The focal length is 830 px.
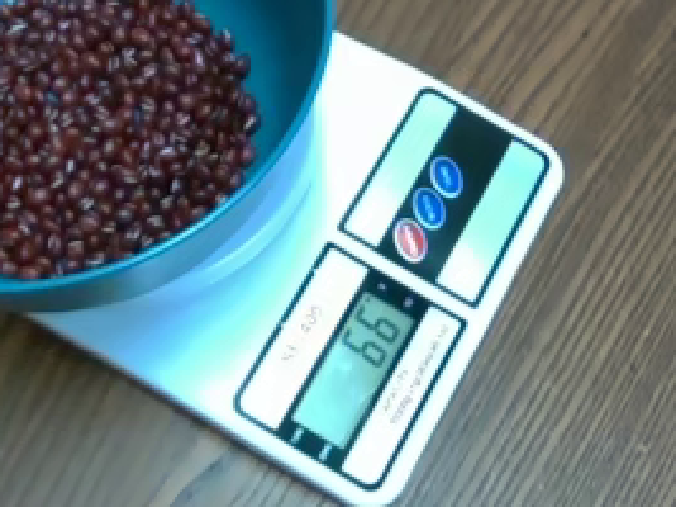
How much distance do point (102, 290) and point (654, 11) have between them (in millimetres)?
269

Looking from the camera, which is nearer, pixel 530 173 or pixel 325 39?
pixel 325 39

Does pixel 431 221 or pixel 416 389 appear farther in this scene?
pixel 431 221

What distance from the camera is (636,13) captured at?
1.184ft

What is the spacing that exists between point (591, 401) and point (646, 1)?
17.7 centimetres

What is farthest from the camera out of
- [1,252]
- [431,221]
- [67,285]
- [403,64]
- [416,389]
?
[403,64]

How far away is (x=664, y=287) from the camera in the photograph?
313 millimetres

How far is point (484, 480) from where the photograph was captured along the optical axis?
281mm

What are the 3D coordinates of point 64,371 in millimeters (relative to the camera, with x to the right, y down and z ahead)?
(-99, 42, 288)

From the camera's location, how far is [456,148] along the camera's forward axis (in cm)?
30.9

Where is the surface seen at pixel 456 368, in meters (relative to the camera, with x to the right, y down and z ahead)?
(0.040, 0.039, 0.281)

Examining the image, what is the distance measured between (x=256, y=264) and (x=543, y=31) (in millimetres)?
164

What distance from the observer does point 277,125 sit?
27.3 cm

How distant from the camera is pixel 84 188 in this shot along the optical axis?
25.9cm

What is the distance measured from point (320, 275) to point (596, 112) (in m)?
0.14

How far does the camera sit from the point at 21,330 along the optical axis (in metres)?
0.29

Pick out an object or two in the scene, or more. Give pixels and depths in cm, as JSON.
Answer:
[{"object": "flat white plastic scale", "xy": [375, 333], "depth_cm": 28.0}, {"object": "small dark red-brown beans", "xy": [82, 130], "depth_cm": 26.6}]

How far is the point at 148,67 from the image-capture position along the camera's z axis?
277mm
